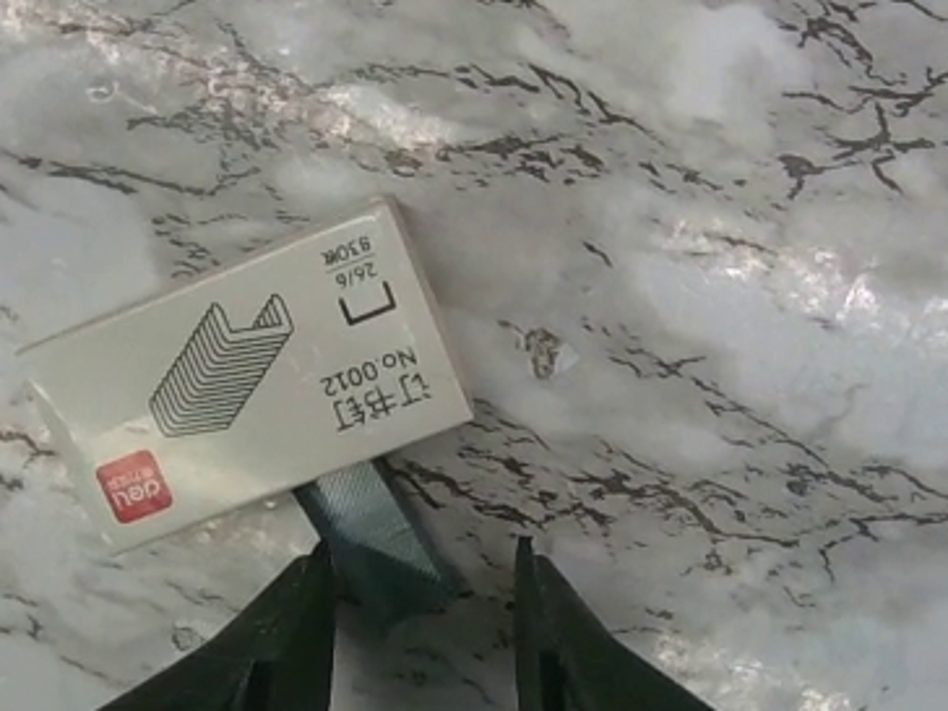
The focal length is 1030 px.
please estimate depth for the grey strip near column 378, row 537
Roughly 15.0 centimeters
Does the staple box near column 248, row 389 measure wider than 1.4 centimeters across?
Yes
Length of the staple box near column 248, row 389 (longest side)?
Roughly 5.4 centimeters
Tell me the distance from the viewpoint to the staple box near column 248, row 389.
Roughly 13.5 centimeters
